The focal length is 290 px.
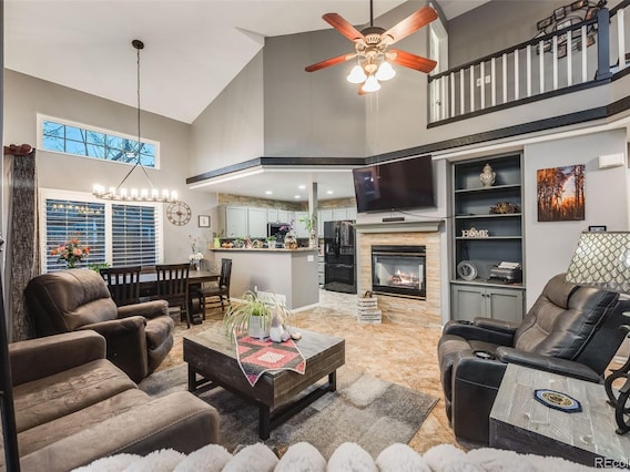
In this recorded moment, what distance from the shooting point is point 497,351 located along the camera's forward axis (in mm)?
1921

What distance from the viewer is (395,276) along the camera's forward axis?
4750 millimetres

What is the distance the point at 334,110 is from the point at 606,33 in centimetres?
314

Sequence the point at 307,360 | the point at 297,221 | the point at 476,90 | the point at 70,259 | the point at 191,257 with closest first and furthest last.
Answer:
the point at 307,360 < the point at 70,259 < the point at 476,90 < the point at 191,257 < the point at 297,221

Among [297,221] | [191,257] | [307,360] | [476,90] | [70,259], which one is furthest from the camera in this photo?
[297,221]

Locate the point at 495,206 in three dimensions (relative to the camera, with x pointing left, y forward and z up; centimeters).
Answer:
(-245, 402, 40)

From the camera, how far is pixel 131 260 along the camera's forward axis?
5524 millimetres

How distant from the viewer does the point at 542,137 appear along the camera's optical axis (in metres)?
3.36

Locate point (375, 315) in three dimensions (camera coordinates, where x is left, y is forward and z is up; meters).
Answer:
(-0.92, 4.52, -1.22)

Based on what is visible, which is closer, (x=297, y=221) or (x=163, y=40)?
(x=163, y=40)

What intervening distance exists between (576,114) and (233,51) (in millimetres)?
4689

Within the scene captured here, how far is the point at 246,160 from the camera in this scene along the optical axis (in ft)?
16.2

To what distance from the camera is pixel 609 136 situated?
10.1 ft

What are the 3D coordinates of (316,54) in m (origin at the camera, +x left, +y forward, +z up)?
(-0.02, 4.73, 2.92)

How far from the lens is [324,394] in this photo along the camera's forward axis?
2386mm

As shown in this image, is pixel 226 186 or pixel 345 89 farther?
pixel 226 186

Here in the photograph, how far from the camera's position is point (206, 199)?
659 centimetres

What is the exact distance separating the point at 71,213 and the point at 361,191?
4.84 m

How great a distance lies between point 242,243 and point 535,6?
621cm

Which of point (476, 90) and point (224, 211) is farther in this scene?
point (224, 211)

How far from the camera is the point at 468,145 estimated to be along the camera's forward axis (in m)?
3.82

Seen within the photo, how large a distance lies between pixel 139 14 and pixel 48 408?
4586mm

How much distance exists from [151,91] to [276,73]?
244 centimetres
